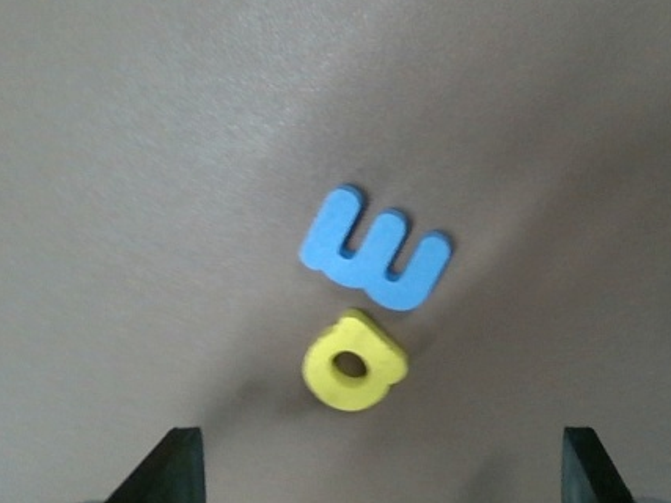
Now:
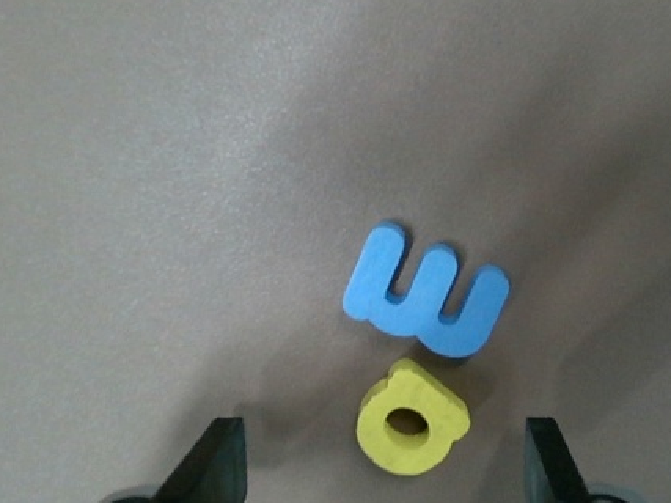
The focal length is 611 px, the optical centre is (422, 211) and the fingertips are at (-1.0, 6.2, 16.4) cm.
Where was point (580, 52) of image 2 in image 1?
[533, 48]
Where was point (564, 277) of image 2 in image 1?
[502, 249]
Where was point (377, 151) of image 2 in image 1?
[343, 121]
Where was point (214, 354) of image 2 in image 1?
[184, 291]
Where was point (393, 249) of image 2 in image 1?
[349, 209]
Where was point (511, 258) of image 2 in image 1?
[455, 228]
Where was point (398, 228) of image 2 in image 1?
[355, 191]
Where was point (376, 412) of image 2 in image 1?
[322, 353]
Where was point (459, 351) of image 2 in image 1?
[401, 305]
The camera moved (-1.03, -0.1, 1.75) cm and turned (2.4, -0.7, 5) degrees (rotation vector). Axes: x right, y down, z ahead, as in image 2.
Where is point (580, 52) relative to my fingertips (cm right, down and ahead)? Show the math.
In image 1: (533, 48)
Lens distortion: small
Without the rotation = (533, 48) rotated by (-2.4, 0.7, -5) degrees = (526, 66)
Disparity in x = 526 - 580 = -54 px
Pixels from centre = 526 - 422 = 104 px
Depth = (focal length * move right - pixels from centre * move ahead) / disparity = (611 * (-1.03) - 104 * 1.75) / (-54) = (-629.33 - 182) / (-54) = -811.33 / (-54) = 15.0 cm
Right of the camera = (x - centre x) * depth / focal length = (580 - 422) * 15.0 / 611 = 3.9 cm
Down from the camera = (y - centre y) * depth / focal length = (52 - 211) * 15.0 / 611 = -3.9 cm
From the fingertips = (right, down, depth) - fingertips = (3.9, -3.9, 15.0) - (-1.0, 6.2, 16.4) = (4.9, -10.1, -1.4) cm
Between the fingers? no
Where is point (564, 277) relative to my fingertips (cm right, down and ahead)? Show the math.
In image 1: (502, 249)
Lens distortion: small
Without the rotation = (502, 249) rotated by (-2.4, 0.7, -5) degrees = (514, 267)
Disparity in x = 514 - 564 = -50 px
Pixels from centre = 514 - 422 = 92 px
Depth = (focal length * move right - pixels from centre * move ahead) / disparity = (611 * (-1.03) - 92 * 1.75) / (-50) = (-629.33 - 161) / (-50) = -790.33 / (-50) = 15.8 cm
Right of the camera = (x - centre x) * depth / focal length = (564 - 422) * 15.8 / 611 = 3.7 cm
Down from the camera = (y - centre y) * depth / focal length = (277 - 211) * 15.8 / 611 = 1.7 cm
From the fingertips = (right, down, depth) - fingertips = (3.7, 1.7, 15.8) - (-1.0, 6.2, 16.4) = (4.7, -4.5, -0.6) cm
Between the fingers? no
